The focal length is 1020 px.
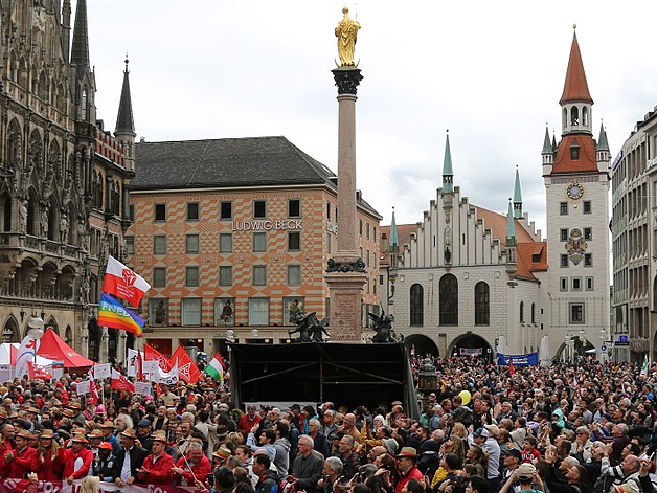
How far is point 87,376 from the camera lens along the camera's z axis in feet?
119

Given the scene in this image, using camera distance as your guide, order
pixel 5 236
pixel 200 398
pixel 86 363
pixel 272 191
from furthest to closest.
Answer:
1. pixel 272 191
2. pixel 5 236
3. pixel 86 363
4. pixel 200 398

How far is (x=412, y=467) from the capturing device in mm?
11621

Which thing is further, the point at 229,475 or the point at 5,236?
the point at 5,236

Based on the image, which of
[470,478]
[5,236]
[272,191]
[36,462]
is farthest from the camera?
[272,191]

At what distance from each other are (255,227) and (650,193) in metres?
29.6

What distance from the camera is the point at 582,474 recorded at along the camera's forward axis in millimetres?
12454

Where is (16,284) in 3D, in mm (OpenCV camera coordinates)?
(-16314, 2002, 53817)

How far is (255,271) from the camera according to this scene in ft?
261

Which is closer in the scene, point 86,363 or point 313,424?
point 313,424

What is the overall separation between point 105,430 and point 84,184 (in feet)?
161

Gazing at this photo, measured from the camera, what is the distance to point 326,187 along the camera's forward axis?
7886cm

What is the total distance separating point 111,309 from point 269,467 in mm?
20025

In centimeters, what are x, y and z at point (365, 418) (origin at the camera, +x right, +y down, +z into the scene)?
(81, 372, 2186)

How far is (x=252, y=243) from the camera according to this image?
3130 inches

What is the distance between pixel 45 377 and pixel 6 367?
292 inches

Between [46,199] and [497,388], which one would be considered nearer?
[497,388]

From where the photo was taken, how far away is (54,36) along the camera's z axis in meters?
60.6

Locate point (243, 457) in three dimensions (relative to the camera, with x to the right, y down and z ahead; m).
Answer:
(-1.09, 2.72, 13.01)

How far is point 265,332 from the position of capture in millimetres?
78704

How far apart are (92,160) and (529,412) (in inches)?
1857

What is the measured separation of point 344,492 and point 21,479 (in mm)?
4222

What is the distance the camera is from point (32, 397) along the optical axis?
2655cm
